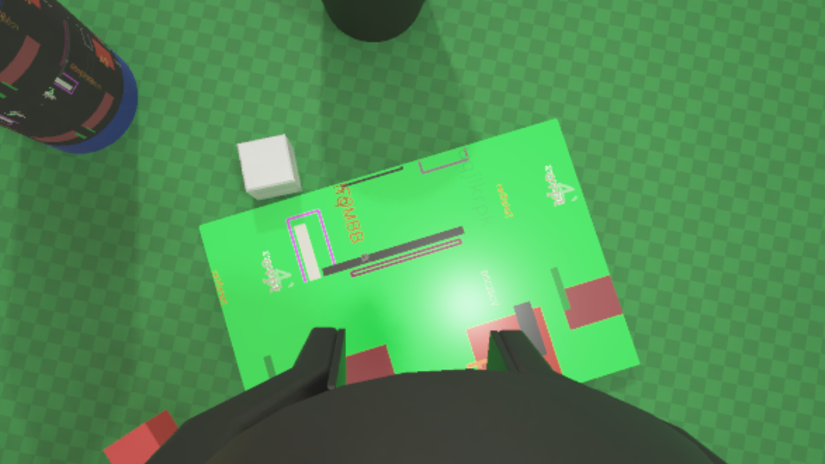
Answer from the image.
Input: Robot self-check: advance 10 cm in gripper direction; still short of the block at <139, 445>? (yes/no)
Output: no
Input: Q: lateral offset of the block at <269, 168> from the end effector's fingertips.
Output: left 6.9 cm
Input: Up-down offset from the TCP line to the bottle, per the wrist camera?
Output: up 8.9 cm
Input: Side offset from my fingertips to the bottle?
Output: left 15.5 cm
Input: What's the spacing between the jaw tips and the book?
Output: 12.4 cm
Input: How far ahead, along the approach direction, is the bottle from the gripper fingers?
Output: 8.3 cm
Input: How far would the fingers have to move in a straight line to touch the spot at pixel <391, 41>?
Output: 20.9 cm
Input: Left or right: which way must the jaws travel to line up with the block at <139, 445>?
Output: left
